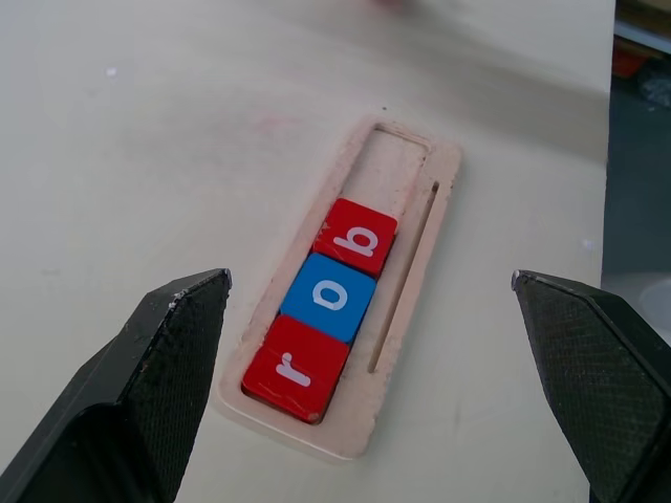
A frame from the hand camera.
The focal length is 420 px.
The front-to-back separation from the surface at (536, 276) back to the surface at (478, 385) is eight centimetres.
Ranking the surface at (163, 353) and the surface at (512, 82) by depth, the farther comes out as the surface at (512, 82).
The surface at (406, 72) sits twenty-six centimetres from the camera.
The nearer to the camera, of the surface at (348, 333) and the surface at (628, 458), is the surface at (628, 458).
Going straight from the surface at (163, 353) to the surface at (478, 385) covers fourteen centimetres.
The distance of the surface at (348, 333) from the surface at (536, 276) is about eight centimetres.
